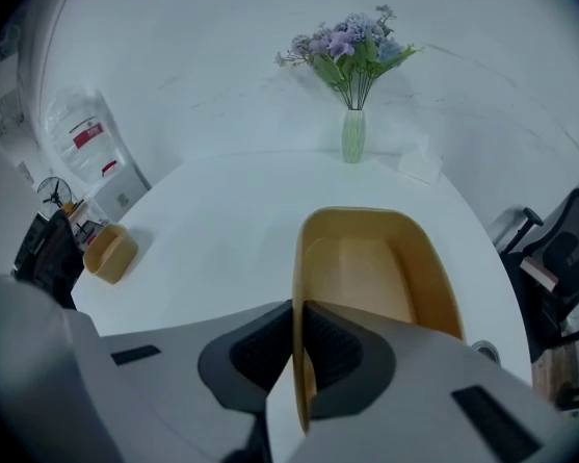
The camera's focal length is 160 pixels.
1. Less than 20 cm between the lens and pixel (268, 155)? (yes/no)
no
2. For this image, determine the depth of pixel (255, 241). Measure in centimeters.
around 23.9 cm
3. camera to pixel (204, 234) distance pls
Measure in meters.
around 0.264 m
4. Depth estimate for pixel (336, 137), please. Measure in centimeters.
around 39.2 cm
